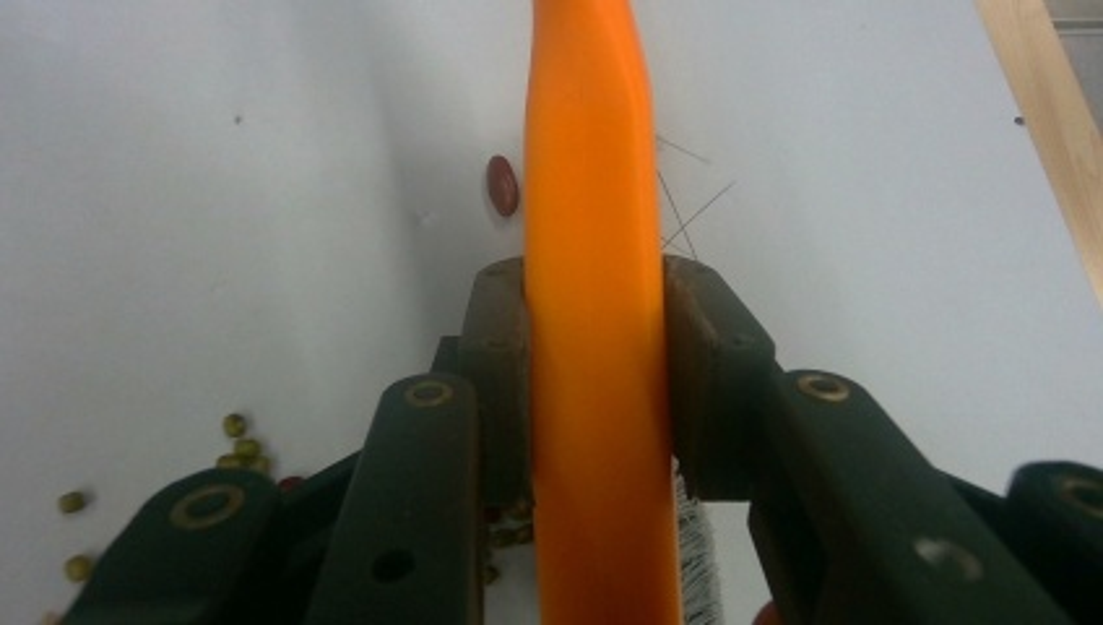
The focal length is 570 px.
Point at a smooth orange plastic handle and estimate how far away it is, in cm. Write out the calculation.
Pixel: (591, 326)
Edge pixels: (529, 316), (664, 309)
Size in pixels = √((664 − 529)² + (316 − 309)²) = 135 px
True size ≈ 2.1 cm
Distance = focal length × true size ÷ size in pixels = 570 × 2.1 ÷ 135 = 8.9 cm
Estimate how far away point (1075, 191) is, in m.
0.266
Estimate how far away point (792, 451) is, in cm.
6.6
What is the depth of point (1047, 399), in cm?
20.2
